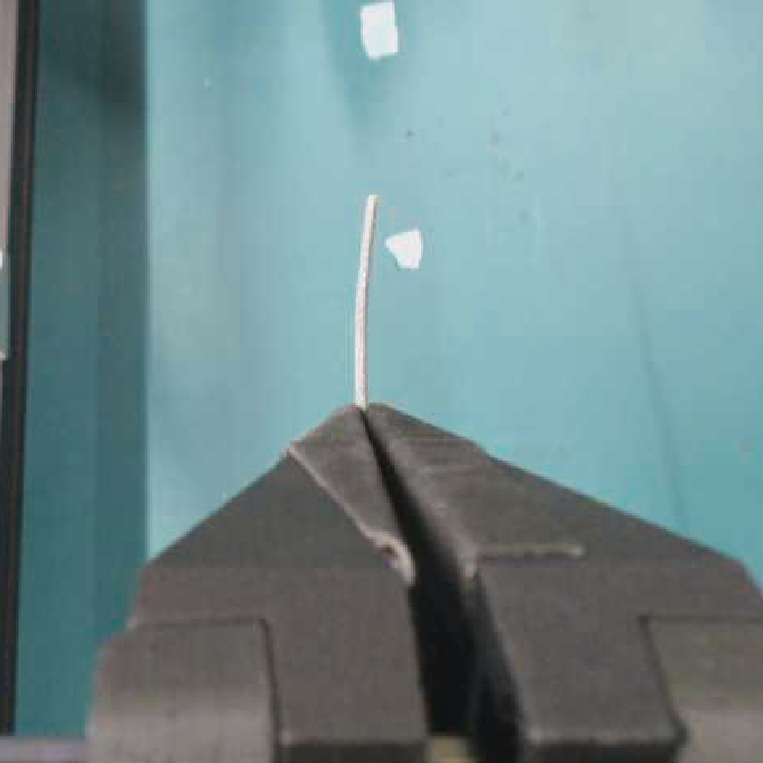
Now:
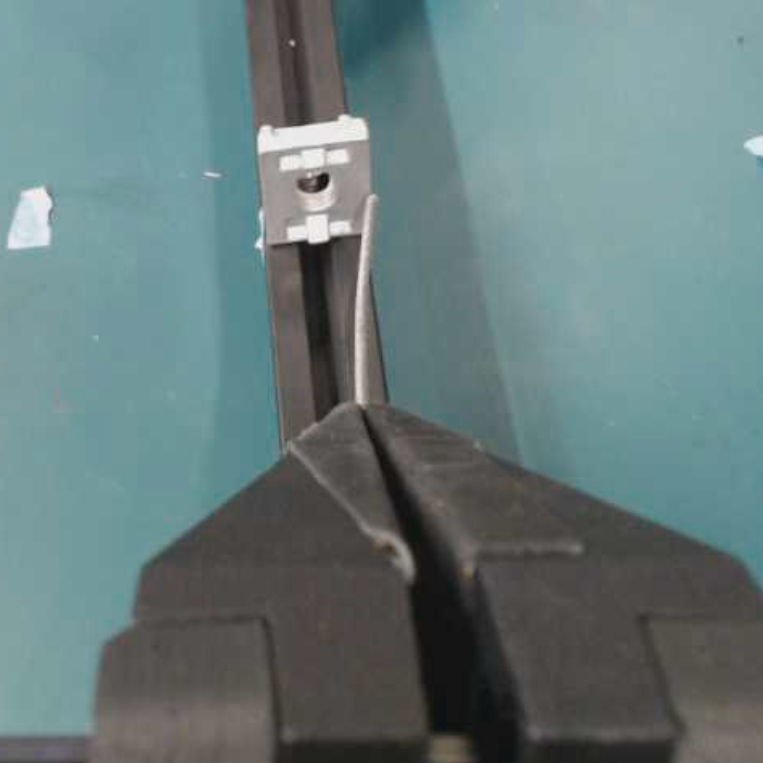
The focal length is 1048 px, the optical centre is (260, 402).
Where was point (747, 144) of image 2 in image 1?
[387, 242]
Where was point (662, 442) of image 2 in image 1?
hidden
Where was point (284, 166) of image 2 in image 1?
out of view
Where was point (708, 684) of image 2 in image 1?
on the gripper
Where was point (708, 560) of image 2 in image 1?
on the gripper
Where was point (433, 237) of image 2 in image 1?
[114, 317]
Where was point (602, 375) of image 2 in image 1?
[225, 453]
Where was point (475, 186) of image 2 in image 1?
[157, 269]
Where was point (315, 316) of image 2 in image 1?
out of view
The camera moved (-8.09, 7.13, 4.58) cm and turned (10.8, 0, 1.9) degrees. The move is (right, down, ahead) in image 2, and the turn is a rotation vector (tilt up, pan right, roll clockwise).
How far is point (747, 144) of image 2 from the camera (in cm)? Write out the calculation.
Same point in image 1: (387, 242)
Lens distortion: small
Without the rotation = (387, 242) rotated by (-10.8, 0, -1.9) degrees = (384, 437)
Disparity in x = 384 - 747 = -363 px
Pixels from centre = 384 - 260 = 124 px
Depth = (focal length · move right - pixels from centre · move ahead) / disparity = (1048 · (-8.09) - 124 · 4.58) / (-363) = (-8478.32 - 567.92) / (-363) = -9046.24 / (-363) = 24.9 cm
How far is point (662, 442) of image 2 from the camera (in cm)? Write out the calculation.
Same point in image 1: hidden, so can't triangulate
Depth ≈ 21.5 cm
